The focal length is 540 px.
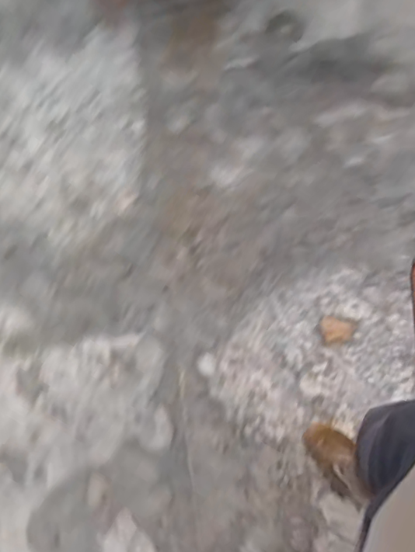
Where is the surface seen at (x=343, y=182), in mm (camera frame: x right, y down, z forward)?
(368, -252, 1441)

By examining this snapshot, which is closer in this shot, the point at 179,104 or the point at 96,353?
the point at 96,353

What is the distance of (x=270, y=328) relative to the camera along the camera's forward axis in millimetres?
1361

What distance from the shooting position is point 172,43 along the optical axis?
5.337ft

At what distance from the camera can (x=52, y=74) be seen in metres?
1.61

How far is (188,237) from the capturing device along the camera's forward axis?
58.58 inches

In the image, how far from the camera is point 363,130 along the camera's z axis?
1467mm

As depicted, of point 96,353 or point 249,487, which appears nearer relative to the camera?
point 249,487

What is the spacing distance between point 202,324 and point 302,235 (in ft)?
1.16

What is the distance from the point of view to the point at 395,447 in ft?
2.28

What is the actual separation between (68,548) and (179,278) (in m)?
0.69

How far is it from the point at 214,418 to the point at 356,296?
47.3 cm

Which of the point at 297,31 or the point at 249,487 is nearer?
the point at 249,487

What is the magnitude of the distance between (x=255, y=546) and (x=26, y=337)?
2.511 ft

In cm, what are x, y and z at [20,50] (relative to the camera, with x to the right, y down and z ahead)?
(-52.0, -63.3, 160.5)

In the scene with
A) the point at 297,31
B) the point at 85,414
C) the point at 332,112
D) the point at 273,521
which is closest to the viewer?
the point at 273,521

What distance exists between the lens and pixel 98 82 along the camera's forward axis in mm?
1596

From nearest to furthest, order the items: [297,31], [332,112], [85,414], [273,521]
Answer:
1. [273,521]
2. [85,414]
3. [332,112]
4. [297,31]

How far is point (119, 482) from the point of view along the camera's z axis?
1.28m

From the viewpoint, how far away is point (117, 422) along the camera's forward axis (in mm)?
1333

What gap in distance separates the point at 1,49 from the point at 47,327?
880mm

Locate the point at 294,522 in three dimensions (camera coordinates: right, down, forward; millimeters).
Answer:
(199, 567, 1201)

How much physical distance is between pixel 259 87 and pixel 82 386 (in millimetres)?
968
